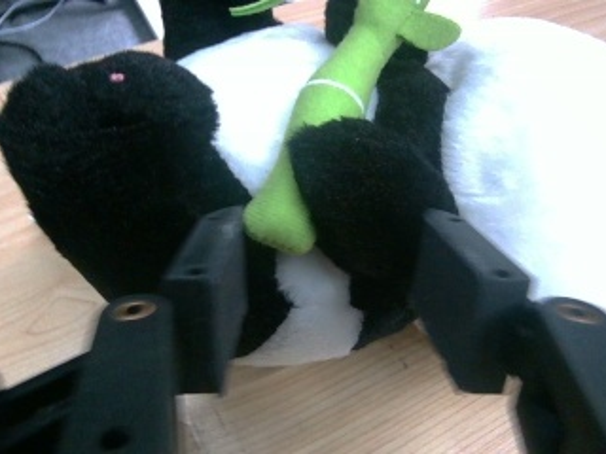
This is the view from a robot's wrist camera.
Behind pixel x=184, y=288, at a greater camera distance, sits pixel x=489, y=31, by 2.4 in.
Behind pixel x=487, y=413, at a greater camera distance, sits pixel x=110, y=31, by 48.7 in.
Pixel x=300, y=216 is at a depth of 4.3 in.
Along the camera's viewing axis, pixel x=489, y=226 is 4.5 in out.
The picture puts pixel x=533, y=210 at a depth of 4.3 in.
